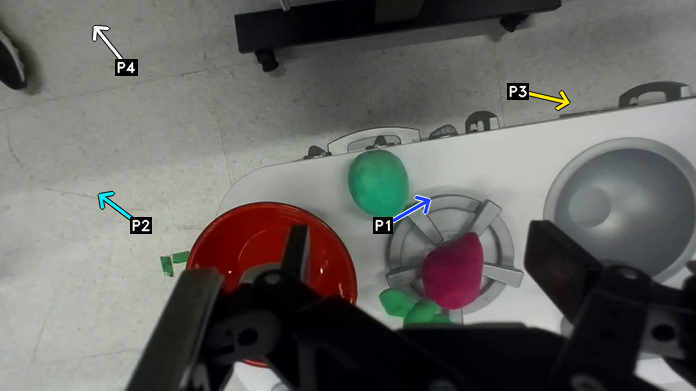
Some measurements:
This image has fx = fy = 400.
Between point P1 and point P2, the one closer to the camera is point P1.
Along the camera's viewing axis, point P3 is 83.6cm out.
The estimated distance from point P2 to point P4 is 36.2cm.
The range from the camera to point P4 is 85.4cm.
